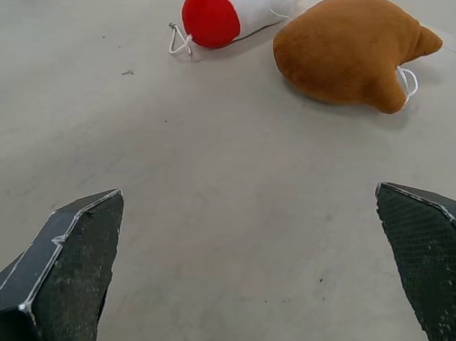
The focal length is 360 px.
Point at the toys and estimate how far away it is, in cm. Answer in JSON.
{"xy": [348, 47], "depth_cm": 20.9}
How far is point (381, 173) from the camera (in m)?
0.194
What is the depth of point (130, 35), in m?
0.281
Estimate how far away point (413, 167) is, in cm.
19.6
